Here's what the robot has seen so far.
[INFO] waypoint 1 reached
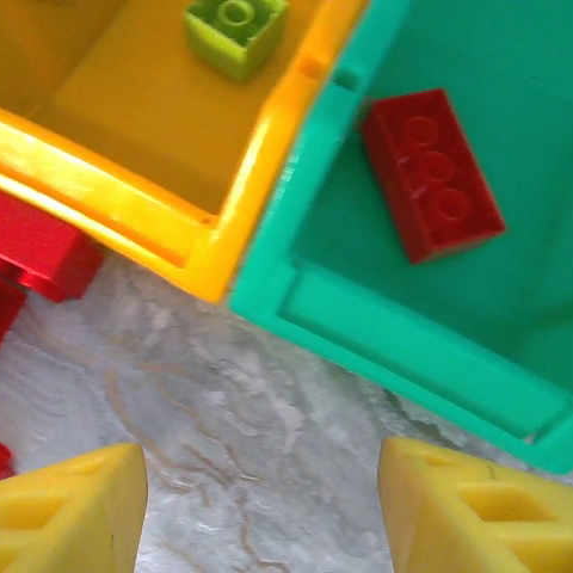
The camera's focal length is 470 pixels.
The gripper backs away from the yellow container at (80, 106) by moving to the right.
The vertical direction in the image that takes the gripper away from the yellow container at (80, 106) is down.
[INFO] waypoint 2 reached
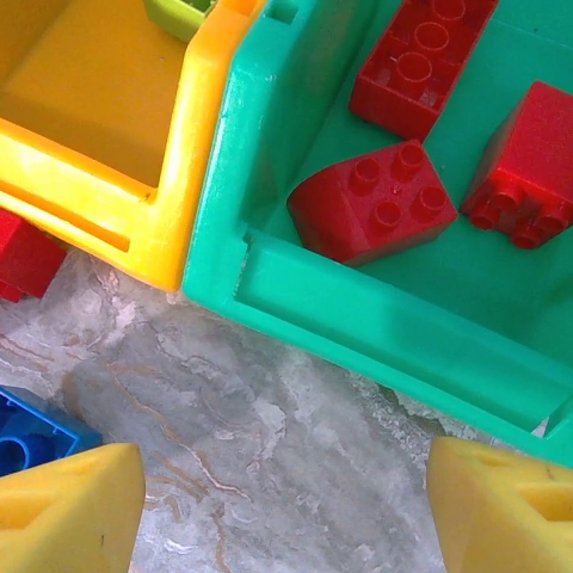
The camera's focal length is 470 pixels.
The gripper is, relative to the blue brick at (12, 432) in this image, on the right.
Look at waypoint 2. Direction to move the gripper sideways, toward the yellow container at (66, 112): left.
